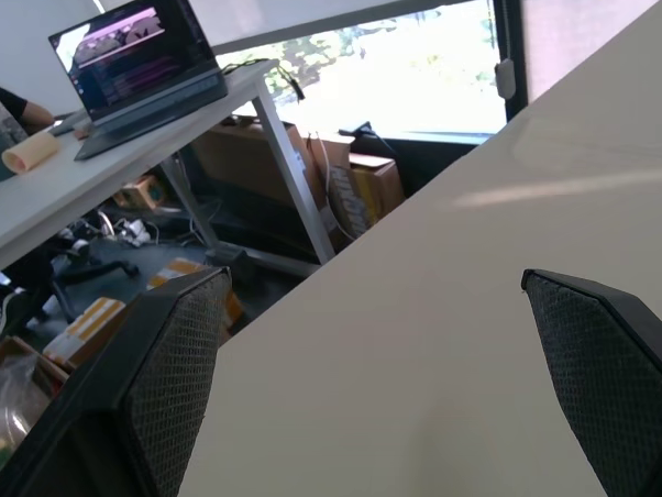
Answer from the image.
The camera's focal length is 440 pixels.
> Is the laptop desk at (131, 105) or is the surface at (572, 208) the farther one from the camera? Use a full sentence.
Of the laptop desk at (131, 105) and the surface at (572, 208), the more remote from the camera is the laptop desk at (131, 105).
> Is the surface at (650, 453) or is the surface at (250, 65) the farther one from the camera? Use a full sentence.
Of the surface at (650, 453) and the surface at (250, 65), the more remote from the camera is the surface at (250, 65).
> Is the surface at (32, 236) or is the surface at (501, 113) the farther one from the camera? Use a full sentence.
Of the surface at (32, 236) and the surface at (501, 113), the more remote from the camera is the surface at (501, 113).
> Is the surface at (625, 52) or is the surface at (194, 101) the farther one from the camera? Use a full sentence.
Of the surface at (625, 52) and the surface at (194, 101), the more remote from the camera is the surface at (194, 101).
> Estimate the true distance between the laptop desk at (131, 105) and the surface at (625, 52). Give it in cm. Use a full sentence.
Measured point to point, the laptop desk at (131, 105) and the surface at (625, 52) are 104.2 centimeters apart.
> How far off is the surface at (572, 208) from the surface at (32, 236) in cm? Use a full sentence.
distance from the surface at (32, 236) to the surface at (572, 208) is roughly 88.9 centimeters
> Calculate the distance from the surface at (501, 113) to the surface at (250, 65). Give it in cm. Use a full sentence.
Measured point to point, the surface at (501, 113) and the surface at (250, 65) are 66.5 centimeters apart.
